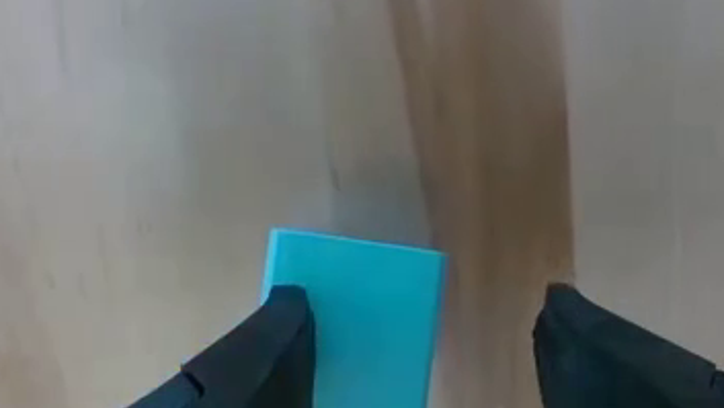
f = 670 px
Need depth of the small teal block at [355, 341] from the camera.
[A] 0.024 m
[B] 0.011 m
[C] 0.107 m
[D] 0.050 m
C

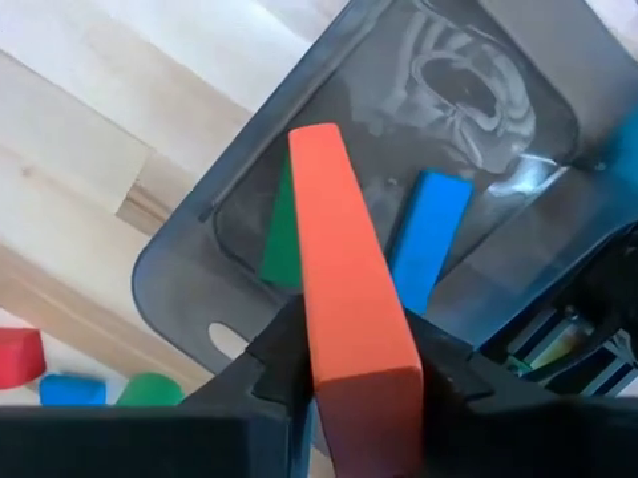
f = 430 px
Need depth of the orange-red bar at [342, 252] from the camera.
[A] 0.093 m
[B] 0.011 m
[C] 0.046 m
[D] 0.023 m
A

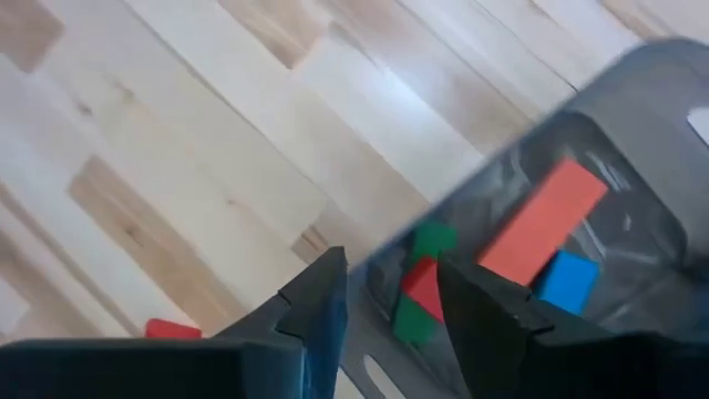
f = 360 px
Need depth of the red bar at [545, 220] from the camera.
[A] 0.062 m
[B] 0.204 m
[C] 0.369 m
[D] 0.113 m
B

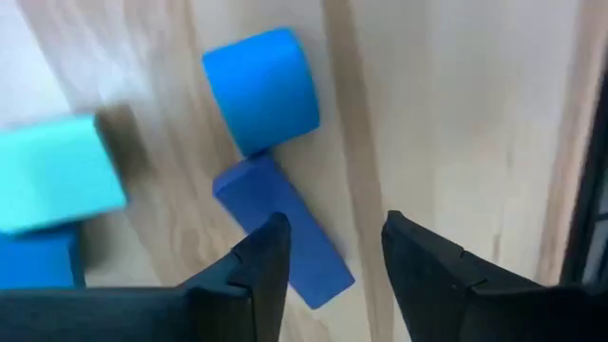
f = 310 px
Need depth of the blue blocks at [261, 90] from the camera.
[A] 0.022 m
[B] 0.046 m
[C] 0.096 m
C

